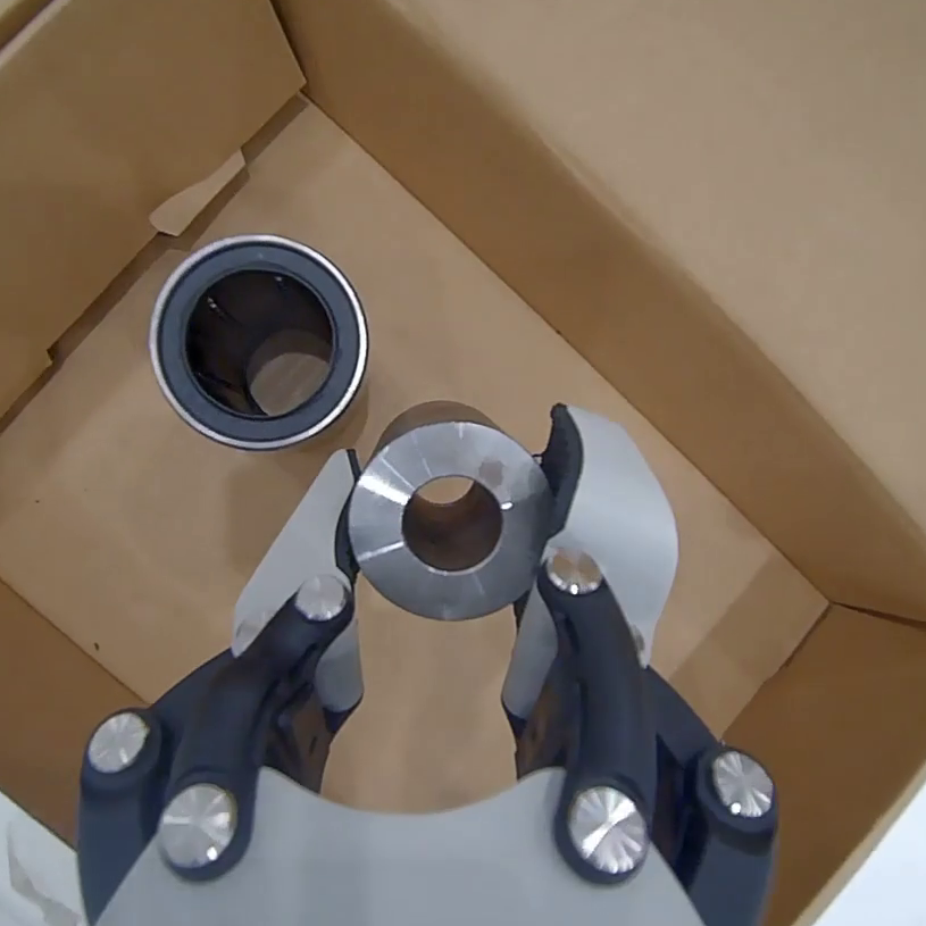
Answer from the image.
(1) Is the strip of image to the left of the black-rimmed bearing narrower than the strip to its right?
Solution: Yes
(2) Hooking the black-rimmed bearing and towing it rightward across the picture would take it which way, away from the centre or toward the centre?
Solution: Toward the centre
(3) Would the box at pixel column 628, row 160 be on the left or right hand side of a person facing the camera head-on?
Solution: Left
